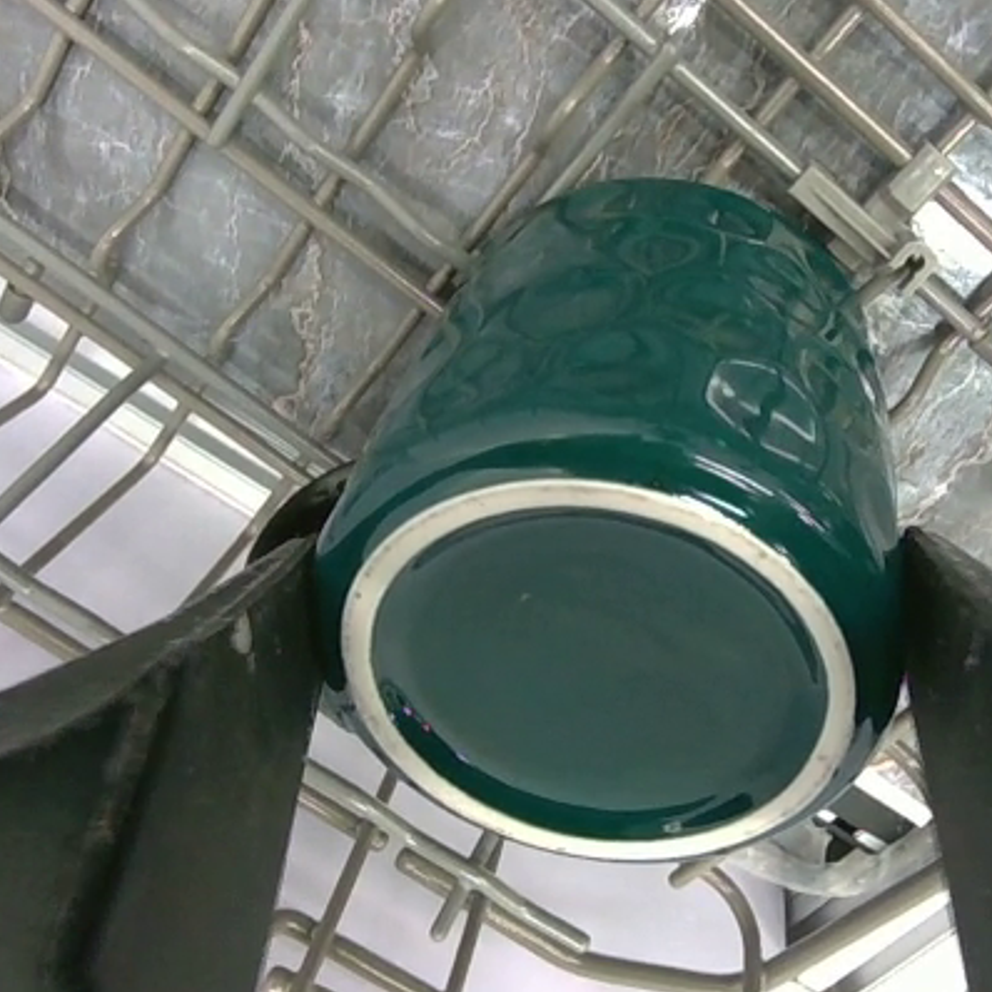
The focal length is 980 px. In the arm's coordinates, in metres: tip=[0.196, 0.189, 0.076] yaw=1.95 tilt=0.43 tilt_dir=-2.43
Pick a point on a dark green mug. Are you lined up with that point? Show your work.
Dark green mug: at (606, 572)
Going straight down, the gripper lands at: (618, 554)
Error right in the image ≈ 0.003 m
Error up in the image ≈ 0.019 m
Image right, in the arm's axes = (cos(yaw), sin(yaw)) = (cos(1.95), sin(1.95)) = (-0.370, 0.929)
Image up, in the arm's axes = (-sin(yaw), cos(yaw)) = (-0.929, -0.370)
Move = error right × image right + error up × image up = 0.003 × (-0.370, 0.929) + 0.019 × (-0.929, -0.370) = (-0.019, -0.004) m
New position = tip + move = (0.196, 0.189) + (-0.019, -0.004) = (0.177, 0.185) m
Distance to move = √((-0.019)² + (-0.004)²) = 0.019 m
Lined up (within 0.02 m)? 0.019 < 0.02, so yes
